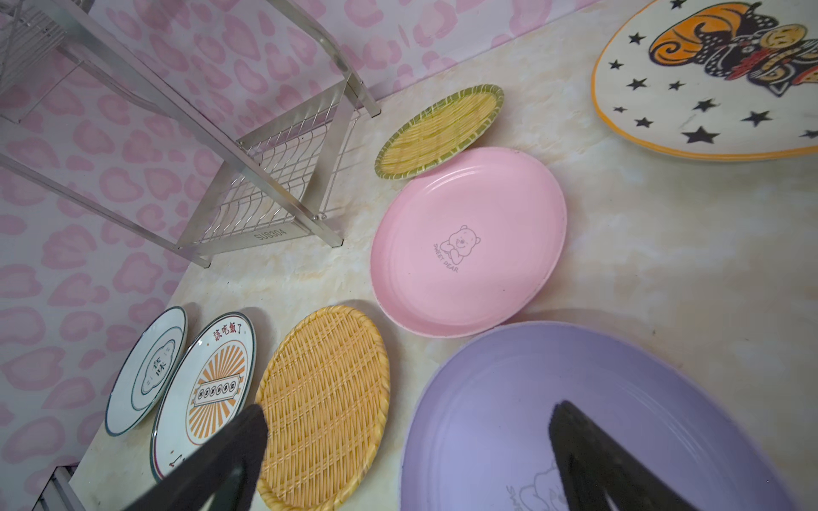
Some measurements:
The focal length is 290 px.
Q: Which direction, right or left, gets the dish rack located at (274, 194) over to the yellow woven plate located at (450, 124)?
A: right
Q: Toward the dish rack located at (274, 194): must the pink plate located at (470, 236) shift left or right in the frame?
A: left
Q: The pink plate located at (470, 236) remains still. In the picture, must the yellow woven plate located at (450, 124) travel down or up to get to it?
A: down
